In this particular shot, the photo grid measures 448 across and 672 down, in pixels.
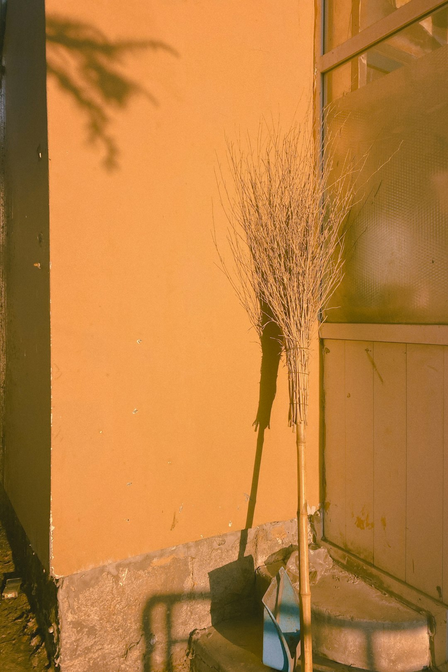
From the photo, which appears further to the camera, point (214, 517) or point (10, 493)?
point (10, 493)

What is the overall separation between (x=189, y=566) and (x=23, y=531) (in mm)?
1200

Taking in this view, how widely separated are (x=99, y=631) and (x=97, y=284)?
181 cm

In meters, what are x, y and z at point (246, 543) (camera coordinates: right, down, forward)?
(0.14, 1.29, 2.85)

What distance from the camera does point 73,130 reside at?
2.31 m

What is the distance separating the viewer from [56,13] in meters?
2.30

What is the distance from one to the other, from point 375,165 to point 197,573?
2.61m

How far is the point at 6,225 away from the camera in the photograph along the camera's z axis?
3771mm

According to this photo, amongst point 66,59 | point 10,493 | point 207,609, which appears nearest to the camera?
point 66,59

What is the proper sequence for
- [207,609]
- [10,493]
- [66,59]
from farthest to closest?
[10,493] → [207,609] → [66,59]

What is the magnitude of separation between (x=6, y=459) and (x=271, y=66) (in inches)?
145

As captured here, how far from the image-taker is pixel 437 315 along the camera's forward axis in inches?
92.3

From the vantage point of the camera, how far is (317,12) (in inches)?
122

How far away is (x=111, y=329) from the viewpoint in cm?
242

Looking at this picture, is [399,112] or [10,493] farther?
[10,493]

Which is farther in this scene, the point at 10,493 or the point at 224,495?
the point at 10,493

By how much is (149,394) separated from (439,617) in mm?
1860

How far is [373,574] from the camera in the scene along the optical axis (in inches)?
105

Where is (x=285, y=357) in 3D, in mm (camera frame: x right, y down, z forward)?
(391, 138, 2896)

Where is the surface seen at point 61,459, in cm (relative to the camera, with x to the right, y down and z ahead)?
(-82, 62, 229)

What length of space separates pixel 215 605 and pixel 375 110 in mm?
3102

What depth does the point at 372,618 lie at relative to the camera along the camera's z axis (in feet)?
7.66

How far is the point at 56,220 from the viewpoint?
2.28 m
